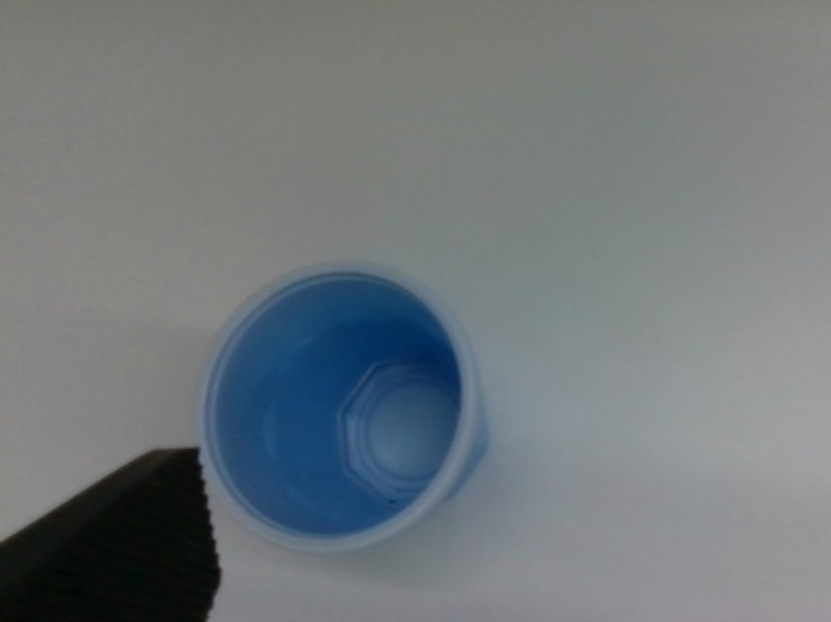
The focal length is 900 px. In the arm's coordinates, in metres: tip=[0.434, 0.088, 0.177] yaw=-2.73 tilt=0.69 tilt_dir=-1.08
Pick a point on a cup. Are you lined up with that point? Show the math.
Cup: pixel (337, 411)
Spot straight below the gripper: (614, 554)
Offset right in the picture ~ -0.091 m
Offset up in the picture ~ 0.044 m
Picture right, in the arm's axes = (cos(yaw), sin(yaw)) = (cos(-2.73), sin(-2.73)) = (-0.916, -0.400)
Picture up, in the arm's axes = (-sin(yaw), cos(yaw)) = (0.400, -0.916)
Move = offset right * picture right + offset up * picture up = -0.091 * (-0.916, -0.400) + 0.044 * (0.400, -0.916) = (0.101, -0.004) m
Goal = tip + move = (0.434, 0.088) + (0.101, -0.004) = (0.535, 0.084) m
Distance to move = sqrt(0.101**2 + (-0.004)**2) = 0.101 m
Lined up (within 0.02 m)? 0.101 >= 0.02, so no
